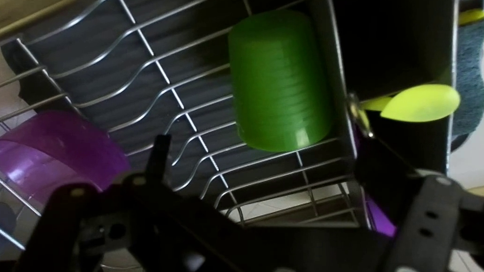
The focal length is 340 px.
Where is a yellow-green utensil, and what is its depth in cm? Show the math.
Position in the image: (422, 103)
Opposite edges: (408, 88), (415, 122)
Size in pixels = √((415 − 408)² + (122 − 88)²) = 35 px
Actual size ≈ 1.8 cm
Distance from the camera = focal length × actual size ÷ size in pixels = 340 × 1.8 ÷ 35 = 17.5 cm
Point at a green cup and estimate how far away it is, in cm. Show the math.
Position in the image: (278, 81)
Opposite edges: (268, 11), (290, 151)
Size in pixels = √((290 − 268)² + (151 − 11)²) = 142 px
Actual size ≈ 10.1 cm
Distance from the camera = focal length × actual size ÷ size in pixels = 340 × 10.1 ÷ 142 = 24.2 cm
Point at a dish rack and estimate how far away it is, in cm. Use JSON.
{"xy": [202, 142], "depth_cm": 34.7}
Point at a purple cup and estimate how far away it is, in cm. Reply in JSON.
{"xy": [57, 151], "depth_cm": 25.0}
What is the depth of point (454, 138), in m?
0.317
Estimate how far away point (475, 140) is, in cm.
46.0
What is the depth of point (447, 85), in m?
0.177
